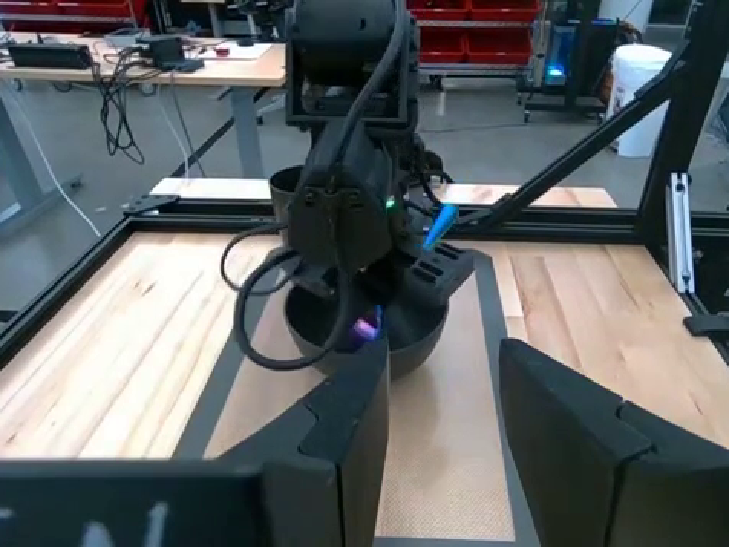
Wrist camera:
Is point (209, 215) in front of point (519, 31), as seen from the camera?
yes

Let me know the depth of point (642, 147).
approximately 120.9 in

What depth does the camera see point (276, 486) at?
approximately 1.6 in

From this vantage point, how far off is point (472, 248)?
approximately 26.2 in

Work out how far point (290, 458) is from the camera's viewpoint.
approximately 2.4 in

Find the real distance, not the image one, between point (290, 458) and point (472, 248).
approximately 24.7 in

